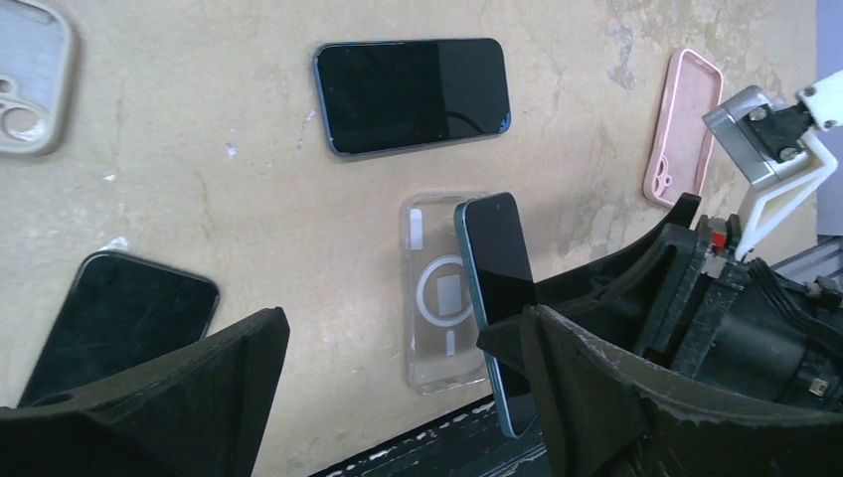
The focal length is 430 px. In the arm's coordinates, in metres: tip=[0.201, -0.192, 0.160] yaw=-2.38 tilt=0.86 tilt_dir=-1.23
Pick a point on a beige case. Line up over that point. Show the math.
Beige case: at (36, 37)
Spot straight below the gripper: (317, 266)
Error right in the image ≈ -0.139 m
Error up in the image ≈ 0.123 m
Image right, in the arm's axes = (cos(yaw), sin(yaw)) = (cos(-2.38), sin(-2.38)) = (-0.724, -0.690)
Image up, in the arm's axes = (-sin(yaw), cos(yaw)) = (0.690, -0.724)
Move = error right × image right + error up × image up = -0.139 × (-0.724, -0.690) + 0.123 × (0.690, -0.724) = (0.186, 0.007) m
Target = tip + move = (0.201, -0.192) + (0.186, 0.007) = (0.387, -0.185) m
Distance to move = √(0.186² + 0.007²) = 0.186 m
Lined up already (within 0.02 m)? 0.186 ≥ 0.02, so no
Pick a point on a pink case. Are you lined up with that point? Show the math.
Pink case: at (683, 144)
Spot straight below the gripper: (317, 266)
Error right in the image ≈ 0.369 m
Error up in the image ≈ 0.107 m
Image right, in the arm's axes = (cos(yaw), sin(yaw)) = (cos(-2.38), sin(-2.38)) = (-0.724, -0.690)
Image up, in the arm's axes = (-sin(yaw), cos(yaw)) = (0.690, -0.724)
Move = error right × image right + error up × image up = 0.369 × (-0.724, -0.690) + 0.107 × (0.690, -0.724) = (-0.193, -0.332) m
Target = tip + move = (0.201, -0.192) + (-0.193, -0.332) = (0.008, -0.524) m
Distance to move = √((-0.193)² + (-0.332)²) = 0.384 m
Lined up (within 0.02 m)? 0.384 ≥ 0.02, so no
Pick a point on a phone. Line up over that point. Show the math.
Phone: at (411, 93)
Spot straight below the gripper: (317, 266)
Error right in the image ≈ 0.064 m
Error up in the image ≈ 0.118 m
Image right, in the arm's axes = (cos(yaw), sin(yaw)) = (cos(-2.38), sin(-2.38)) = (-0.724, -0.690)
Image up, in the arm's axes = (-sin(yaw), cos(yaw)) = (0.690, -0.724)
Move = error right × image right + error up × image up = 0.064 × (-0.724, -0.690) + 0.118 × (0.690, -0.724) = (0.035, -0.130) m
Target = tip + move = (0.201, -0.192) + (0.035, -0.130) = (0.236, -0.322) m
Distance to move = √(0.035² + (-0.130)²) = 0.135 m
Lined up already (within 0.02 m)? 0.135 ≥ 0.02, so no
